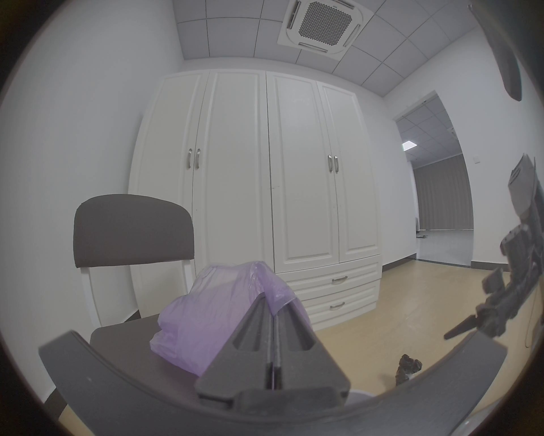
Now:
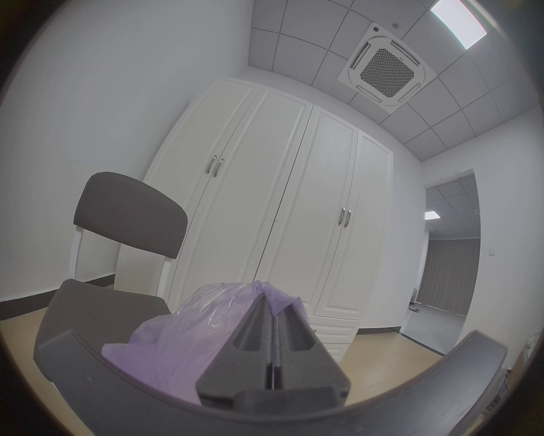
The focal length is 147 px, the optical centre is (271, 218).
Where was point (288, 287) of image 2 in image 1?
[307, 245]
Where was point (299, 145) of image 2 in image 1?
[266, 111]
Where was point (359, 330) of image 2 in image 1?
[383, 267]
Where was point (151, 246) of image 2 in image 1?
[165, 254]
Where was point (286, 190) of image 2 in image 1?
[271, 156]
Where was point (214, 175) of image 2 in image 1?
[197, 168]
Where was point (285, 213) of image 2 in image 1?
[278, 178]
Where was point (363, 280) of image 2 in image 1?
[370, 216]
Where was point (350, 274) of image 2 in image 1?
[357, 214]
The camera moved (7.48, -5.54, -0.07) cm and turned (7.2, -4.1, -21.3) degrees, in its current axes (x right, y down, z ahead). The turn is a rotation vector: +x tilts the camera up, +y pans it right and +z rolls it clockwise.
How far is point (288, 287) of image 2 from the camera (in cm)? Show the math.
Match in image 1: (307, 245)
Lens distortion: small
Without the rotation = (307, 245) rotated by (-7.2, 4.1, 21.3) degrees = (303, 279)
Shift in x = 303 − 288 = 15 px
Pixels from centre = 303 − 271 = 32 px
Depth = (focal length × move right − pixels from centre × move ahead) ÷ shift = (147 × 7.48 − 32 × (-0.07)) ÷ 15 = (1099.56 − (-2.24)) ÷ 15 = 1101.8 ÷ 15 = 73.5 cm
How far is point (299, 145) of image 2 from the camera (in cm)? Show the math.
Match in image 1: (266, 111)
Lens distortion: too large to triangulate
Depth by eye ≈ 82.7 cm
